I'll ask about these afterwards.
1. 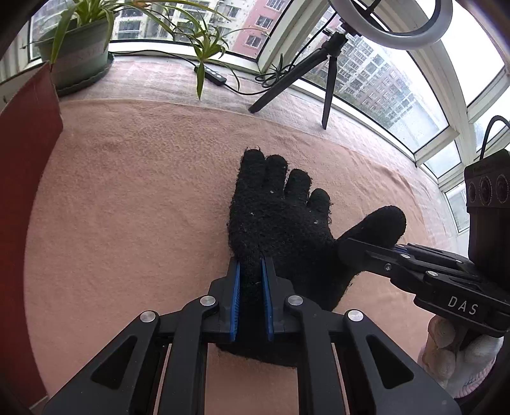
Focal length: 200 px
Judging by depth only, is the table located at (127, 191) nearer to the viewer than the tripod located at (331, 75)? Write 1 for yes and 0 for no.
1
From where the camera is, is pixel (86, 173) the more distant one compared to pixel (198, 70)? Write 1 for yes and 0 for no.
0
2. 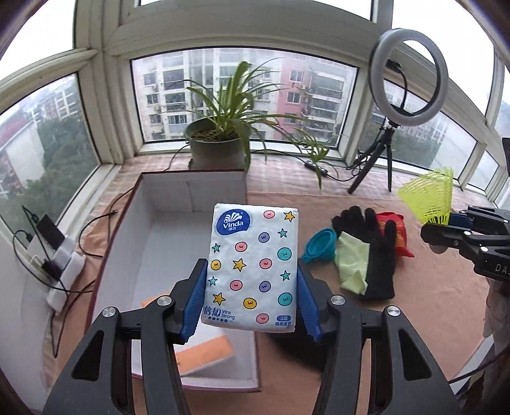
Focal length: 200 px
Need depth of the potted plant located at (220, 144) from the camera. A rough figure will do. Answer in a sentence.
The range from the camera to the potted plant located at (220, 144) is 0.37 m.
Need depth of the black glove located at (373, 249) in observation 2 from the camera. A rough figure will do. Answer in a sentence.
The distance between the camera and the black glove located at (373, 249) in observation 2 comes out to 0.31 m.
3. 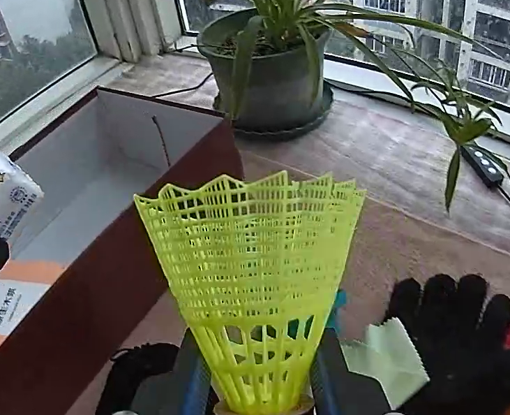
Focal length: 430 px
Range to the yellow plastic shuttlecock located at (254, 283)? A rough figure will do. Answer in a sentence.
The z-distance from the camera to the yellow plastic shuttlecock located at (254, 283) is 0.11 m.
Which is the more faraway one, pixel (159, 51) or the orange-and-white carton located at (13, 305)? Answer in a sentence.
Between pixel (159, 51) and the orange-and-white carton located at (13, 305), the more distant from the lens is pixel (159, 51).
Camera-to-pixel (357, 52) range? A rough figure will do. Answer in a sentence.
The distance between the lens and pixel (357, 52) is 0.56 m.
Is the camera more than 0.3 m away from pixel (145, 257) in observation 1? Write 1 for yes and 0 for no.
0
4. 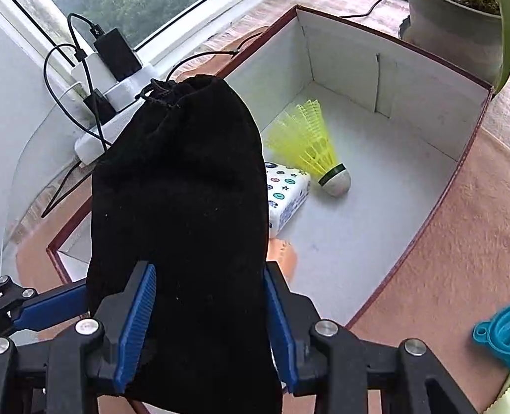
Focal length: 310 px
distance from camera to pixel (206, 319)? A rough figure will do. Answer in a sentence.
The distance from the camera to pixel (206, 319) is 0.11 m.
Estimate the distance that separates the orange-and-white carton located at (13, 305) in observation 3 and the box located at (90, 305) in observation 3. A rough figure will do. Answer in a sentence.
The Euclidean distance from the orange-and-white carton located at (13, 305) in observation 3 to the box located at (90, 305) in observation 3 measures 0.09 m.
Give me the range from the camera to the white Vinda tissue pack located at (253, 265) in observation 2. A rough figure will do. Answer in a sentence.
The depth of the white Vinda tissue pack located at (253, 265) in observation 2 is 0.11 m.
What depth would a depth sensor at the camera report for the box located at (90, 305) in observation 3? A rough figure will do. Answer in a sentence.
Along the camera's viewing axis, the box located at (90, 305) in observation 3 is 0.30 m out.
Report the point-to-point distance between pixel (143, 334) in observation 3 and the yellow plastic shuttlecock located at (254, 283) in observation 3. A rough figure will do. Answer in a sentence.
A straight line from pixel (143, 334) in observation 3 to the yellow plastic shuttlecock located at (254, 283) in observation 3 would be 0.27 m long.
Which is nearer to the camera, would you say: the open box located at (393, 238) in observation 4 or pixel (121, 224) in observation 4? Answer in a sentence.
Between the open box located at (393, 238) in observation 4 and pixel (121, 224) in observation 4, the one more in the foreground is pixel (121, 224) in observation 4.
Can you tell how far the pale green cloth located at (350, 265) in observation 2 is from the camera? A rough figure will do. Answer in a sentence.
The depth of the pale green cloth located at (350, 265) in observation 2 is 0.30 m.
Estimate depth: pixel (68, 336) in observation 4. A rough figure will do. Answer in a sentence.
The camera depth at pixel (68, 336) in observation 4 is 0.07 m.
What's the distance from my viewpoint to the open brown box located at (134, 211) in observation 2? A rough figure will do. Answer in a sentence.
The depth of the open brown box located at (134, 211) in observation 2 is 0.28 m.
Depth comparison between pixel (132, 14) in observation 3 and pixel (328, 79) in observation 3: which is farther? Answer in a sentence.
Between pixel (132, 14) in observation 3 and pixel (328, 79) in observation 3, the more distant from the lens is pixel (132, 14) in observation 3.
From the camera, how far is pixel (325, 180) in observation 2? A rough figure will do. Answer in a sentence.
From the lens, pixel (325, 180) in observation 2 is about 0.50 m away.
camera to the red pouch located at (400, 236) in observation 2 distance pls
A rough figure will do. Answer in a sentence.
The distance between the camera and the red pouch located at (400, 236) in observation 2 comes out to 0.32 m.
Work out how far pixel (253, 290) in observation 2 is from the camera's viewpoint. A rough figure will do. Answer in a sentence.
Pixel (253, 290) in observation 2 lies at roughly 0.10 m from the camera.
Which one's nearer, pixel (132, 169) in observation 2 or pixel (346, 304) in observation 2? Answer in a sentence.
In the depth comparison of pixel (132, 169) in observation 2 and pixel (346, 304) in observation 2, the closer one is pixel (346, 304) in observation 2.
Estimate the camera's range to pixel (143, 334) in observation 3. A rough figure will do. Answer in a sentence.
From where the picture was taken, pixel (143, 334) in observation 3 is about 0.35 m away.
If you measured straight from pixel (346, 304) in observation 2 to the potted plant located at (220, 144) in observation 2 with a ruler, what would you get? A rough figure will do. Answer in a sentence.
Pixel (346, 304) in observation 2 and the potted plant located at (220, 144) in observation 2 are 0.36 m apart.
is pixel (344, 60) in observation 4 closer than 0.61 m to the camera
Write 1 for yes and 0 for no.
1
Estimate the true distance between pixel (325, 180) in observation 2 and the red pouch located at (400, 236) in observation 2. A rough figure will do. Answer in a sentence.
The actual distance between pixel (325, 180) in observation 2 and the red pouch located at (400, 236) in observation 2 is close to 0.26 m.
